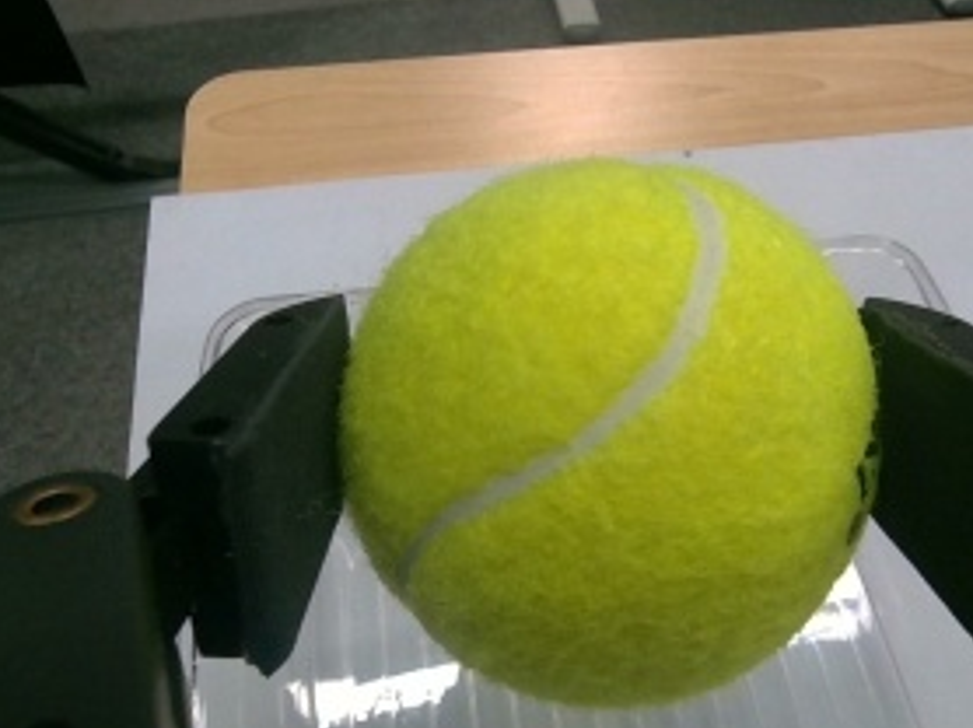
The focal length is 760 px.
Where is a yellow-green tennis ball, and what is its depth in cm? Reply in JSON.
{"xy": [610, 397], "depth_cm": 7.8}
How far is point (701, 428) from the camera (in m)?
0.08
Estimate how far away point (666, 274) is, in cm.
8.0
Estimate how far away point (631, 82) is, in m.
0.36
